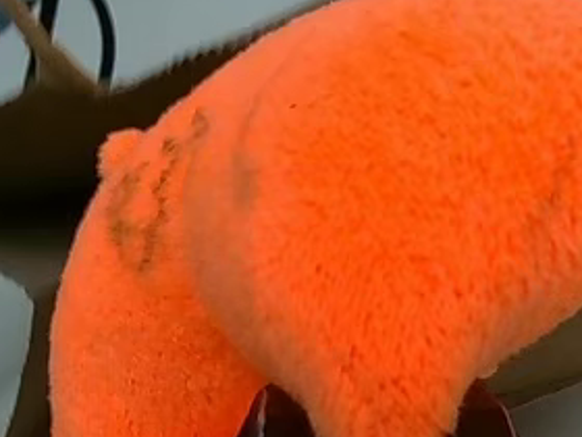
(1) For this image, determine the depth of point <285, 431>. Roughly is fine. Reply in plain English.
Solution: Maybe 69 millimetres.
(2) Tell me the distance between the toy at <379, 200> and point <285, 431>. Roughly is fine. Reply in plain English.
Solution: Just about 21 millimetres.
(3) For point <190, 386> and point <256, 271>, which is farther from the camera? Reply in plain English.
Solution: Point <190, 386>, it's more distant.
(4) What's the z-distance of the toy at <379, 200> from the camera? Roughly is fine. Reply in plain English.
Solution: Its depth is about 70 millimetres.
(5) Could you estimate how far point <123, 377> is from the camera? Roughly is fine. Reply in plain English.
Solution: That's 106 millimetres.
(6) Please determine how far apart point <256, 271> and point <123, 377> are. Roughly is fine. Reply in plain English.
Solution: About 41 millimetres apart.
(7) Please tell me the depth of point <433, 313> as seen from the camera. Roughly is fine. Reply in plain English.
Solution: Roughly 67 millimetres.
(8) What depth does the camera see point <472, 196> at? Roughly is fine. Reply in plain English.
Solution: About 70 millimetres.
